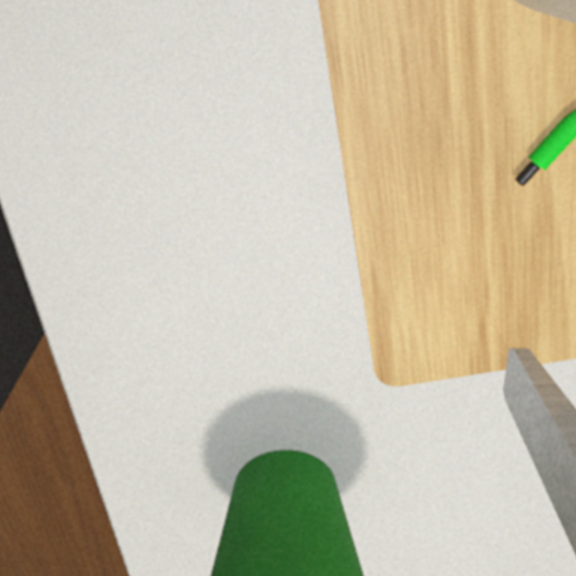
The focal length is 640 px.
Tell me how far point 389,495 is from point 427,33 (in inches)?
10.25

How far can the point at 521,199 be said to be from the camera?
0.966ft

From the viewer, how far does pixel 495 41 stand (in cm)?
26.0

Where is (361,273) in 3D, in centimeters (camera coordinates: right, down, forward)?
(3.6, -0.7, 31.2)

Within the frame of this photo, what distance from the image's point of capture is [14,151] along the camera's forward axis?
0.280 meters

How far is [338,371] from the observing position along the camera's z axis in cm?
34.1

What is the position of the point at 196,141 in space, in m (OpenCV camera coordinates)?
(-0.040, -0.064, 0.279)

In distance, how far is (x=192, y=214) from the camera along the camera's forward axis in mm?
296

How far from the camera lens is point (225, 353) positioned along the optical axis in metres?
0.334

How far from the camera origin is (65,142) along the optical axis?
0.279m

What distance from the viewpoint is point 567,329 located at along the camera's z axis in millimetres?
330

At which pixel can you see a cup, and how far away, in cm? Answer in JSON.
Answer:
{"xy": [282, 551], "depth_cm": 29.6}

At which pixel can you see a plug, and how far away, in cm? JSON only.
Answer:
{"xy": [554, 144], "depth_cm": 27.2}
